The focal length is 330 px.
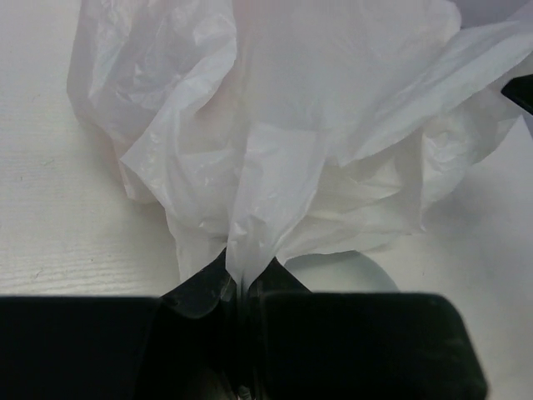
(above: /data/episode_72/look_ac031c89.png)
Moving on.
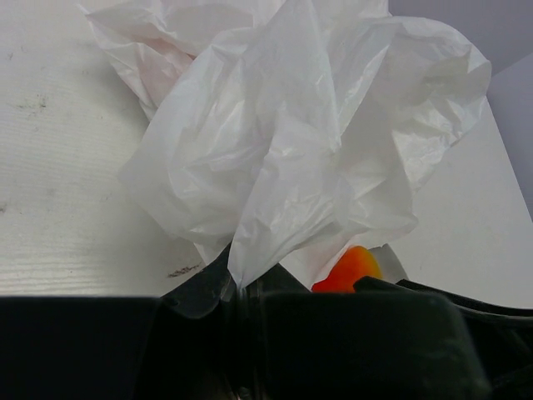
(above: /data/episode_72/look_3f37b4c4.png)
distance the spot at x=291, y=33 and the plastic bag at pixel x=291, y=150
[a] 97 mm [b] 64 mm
b
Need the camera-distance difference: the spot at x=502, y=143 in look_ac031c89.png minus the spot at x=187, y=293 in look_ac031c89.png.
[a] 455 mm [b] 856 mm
a
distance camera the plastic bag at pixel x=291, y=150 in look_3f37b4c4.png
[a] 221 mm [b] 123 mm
b
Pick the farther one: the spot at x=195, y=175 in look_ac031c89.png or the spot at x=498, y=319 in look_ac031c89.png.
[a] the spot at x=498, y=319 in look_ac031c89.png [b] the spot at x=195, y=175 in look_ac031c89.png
a
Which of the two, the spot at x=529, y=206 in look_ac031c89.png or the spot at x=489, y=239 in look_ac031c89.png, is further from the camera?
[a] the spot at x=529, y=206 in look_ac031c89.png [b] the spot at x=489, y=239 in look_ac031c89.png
a
